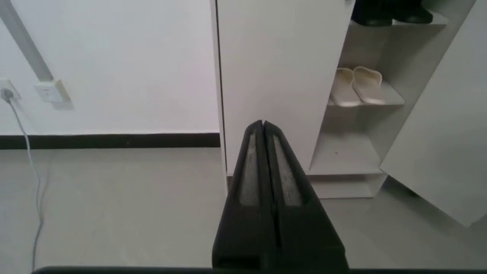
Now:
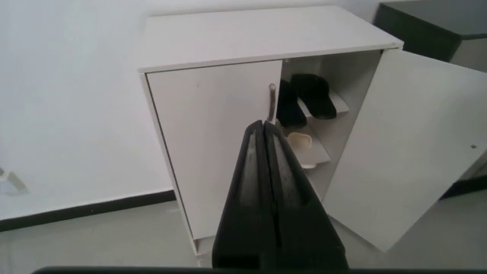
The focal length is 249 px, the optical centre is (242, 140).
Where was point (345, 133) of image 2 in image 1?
[436, 58]
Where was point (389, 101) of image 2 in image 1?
out of view
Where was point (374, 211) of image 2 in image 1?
[462, 166]
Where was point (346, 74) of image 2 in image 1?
out of view
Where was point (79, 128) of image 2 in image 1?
[127, 34]
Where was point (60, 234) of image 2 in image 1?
[94, 160]
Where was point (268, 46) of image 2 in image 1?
out of view
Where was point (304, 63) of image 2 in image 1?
out of view
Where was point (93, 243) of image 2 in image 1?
[123, 173]
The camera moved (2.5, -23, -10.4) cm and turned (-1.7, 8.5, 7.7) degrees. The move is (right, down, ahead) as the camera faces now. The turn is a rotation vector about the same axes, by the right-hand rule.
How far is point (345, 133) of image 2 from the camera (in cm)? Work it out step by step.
In image 1: (436, 58)
Lens distortion: small
Corrected for the turn = (436, 58) rotated by (1.7, -8.5, -7.7) degrees = (373, 37)
Disparity in y = 37 - 133 = -96 px
Pixels from centre = 37 - 140 = -103 px
Depth = (focal length * move down - pixels from centre * move ahead) / disparity = (249 * (-23) - (-103) * (-10.4)) / (-96) = (-5727 - 1071.2) / (-96) = -6798.2 / (-96) = 70.8 cm
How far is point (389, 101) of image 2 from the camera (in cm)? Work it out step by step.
In image 1: out of view, so can't triangulate
Depth: about 54.6 cm
